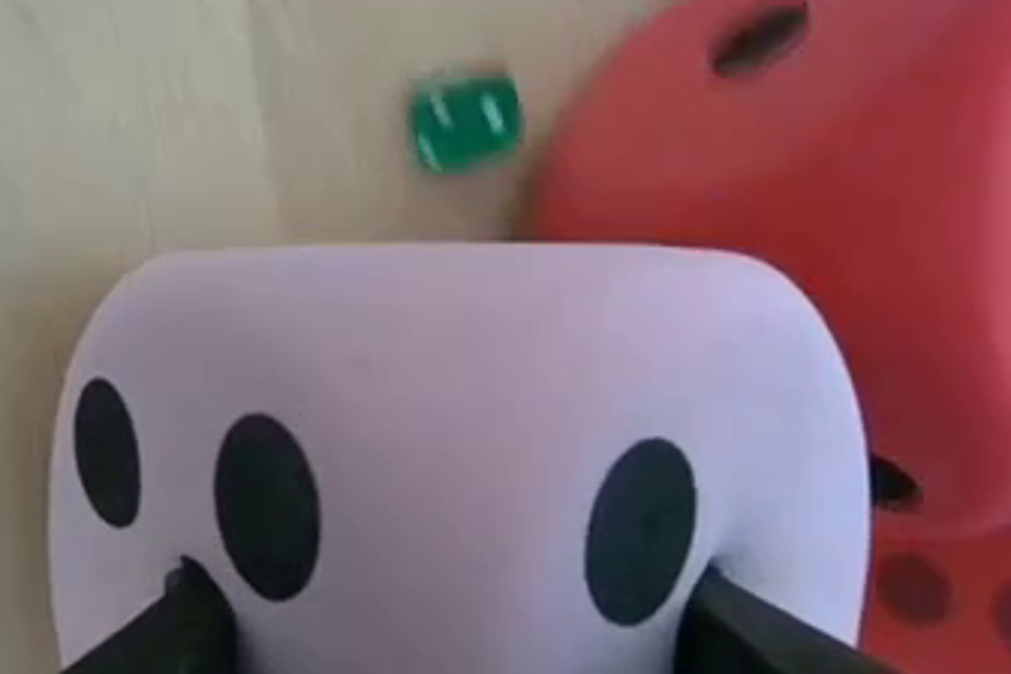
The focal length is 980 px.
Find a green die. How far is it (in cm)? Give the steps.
Location: (467, 115)
Edge pixels: (461, 79), (472, 165)
Apparent size = sqrt((472 - 461)**2 + (165 - 79)**2) = 87 px
Physical size ~ 1.4 cm
Distance from the camera = focal length * physical size / apparent size = 980 * 1.4 / 87 = 15.8 cm
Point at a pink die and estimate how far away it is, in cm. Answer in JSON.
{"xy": [452, 440], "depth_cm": 8.0}
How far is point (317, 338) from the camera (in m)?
0.086
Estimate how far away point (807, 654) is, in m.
0.083
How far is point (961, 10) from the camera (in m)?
0.123
